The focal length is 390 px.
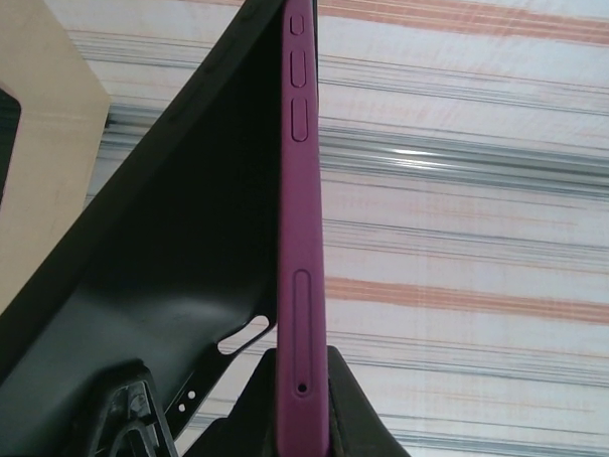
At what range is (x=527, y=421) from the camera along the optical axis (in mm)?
636

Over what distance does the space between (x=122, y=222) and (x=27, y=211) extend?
49.9 cm

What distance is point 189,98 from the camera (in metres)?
0.09

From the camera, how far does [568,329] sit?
0.68 m

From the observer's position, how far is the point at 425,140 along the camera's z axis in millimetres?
699

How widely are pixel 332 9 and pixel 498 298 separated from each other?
0.54 m

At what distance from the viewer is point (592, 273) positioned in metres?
0.71

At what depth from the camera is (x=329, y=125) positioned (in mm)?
685

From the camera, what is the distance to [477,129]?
2.145 feet

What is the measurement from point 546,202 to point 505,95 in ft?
0.91

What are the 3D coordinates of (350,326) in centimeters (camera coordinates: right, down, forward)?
(7.7, 16.4, 65.6)

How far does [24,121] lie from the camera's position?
1.489 ft

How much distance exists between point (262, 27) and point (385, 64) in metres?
0.48

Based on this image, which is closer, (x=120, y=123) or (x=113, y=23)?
(x=113, y=23)

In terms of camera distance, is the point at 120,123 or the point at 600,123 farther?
the point at 120,123

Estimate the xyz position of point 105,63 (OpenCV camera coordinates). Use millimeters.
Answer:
(-298, -246, 574)

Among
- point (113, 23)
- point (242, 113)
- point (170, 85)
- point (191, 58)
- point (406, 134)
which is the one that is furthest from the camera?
point (406, 134)
